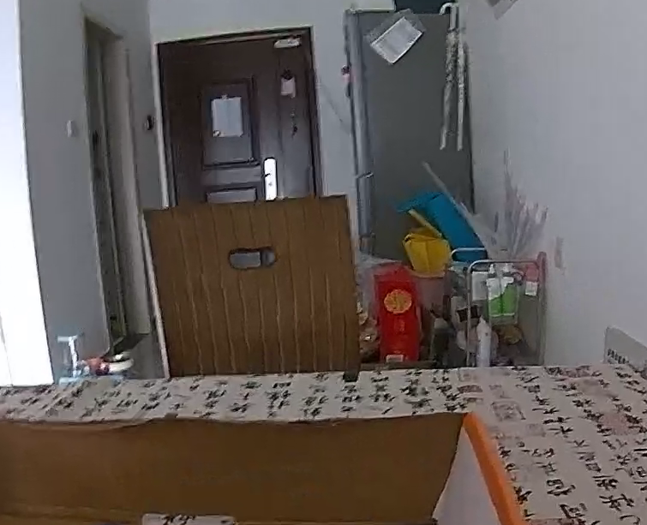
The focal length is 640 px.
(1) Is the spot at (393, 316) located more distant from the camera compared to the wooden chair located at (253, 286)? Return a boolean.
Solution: true
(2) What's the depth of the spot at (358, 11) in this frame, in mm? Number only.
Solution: 2954
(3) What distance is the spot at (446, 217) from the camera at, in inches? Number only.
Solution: 104.3
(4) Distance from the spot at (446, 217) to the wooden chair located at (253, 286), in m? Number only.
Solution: 1.620
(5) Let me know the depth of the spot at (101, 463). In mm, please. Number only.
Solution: 348
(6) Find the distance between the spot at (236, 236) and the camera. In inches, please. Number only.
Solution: 47.2
